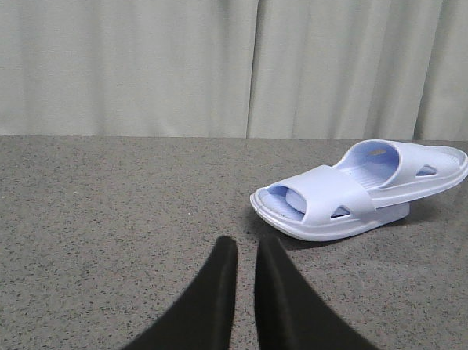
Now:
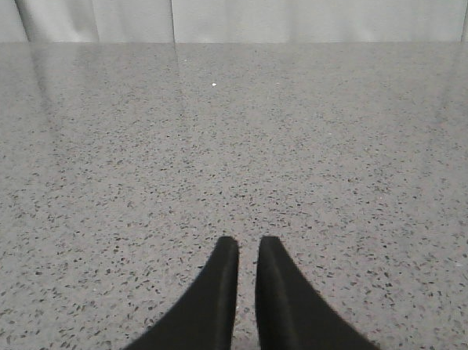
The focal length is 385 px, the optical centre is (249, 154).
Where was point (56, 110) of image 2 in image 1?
out of view
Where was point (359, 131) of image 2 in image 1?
[144, 250]
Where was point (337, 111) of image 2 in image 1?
[129, 226]
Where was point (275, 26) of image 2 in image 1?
[81, 120]
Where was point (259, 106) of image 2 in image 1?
[51, 226]
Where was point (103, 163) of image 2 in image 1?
out of view
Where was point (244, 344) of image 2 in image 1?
out of view
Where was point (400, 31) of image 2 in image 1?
[198, 129]
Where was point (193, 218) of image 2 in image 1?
out of view
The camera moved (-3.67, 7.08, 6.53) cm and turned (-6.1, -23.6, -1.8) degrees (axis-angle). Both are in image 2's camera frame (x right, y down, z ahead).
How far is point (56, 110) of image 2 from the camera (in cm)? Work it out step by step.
In image 1: out of view, so can't triangulate
Depth by eye ≈ 37.9 cm
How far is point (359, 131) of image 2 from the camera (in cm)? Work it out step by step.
In image 1: (144, 250)
Lens distortion: small
Without the rotation = (144, 250) rotated by (6.1, 23.6, 1.8) degrees = (304, 204)
Parallax in y = 204 - 131 = 73 px
Pixels from centre = 204 - 154 = 50 px
Depth = (focal length * move down - pixels from centre * move ahead) / parallax = (385 * 7.08 - 50 * 6.53) / 73 = (2725.8 - 326.5) / 73 = 2399.3 / 73 = 32.9 cm
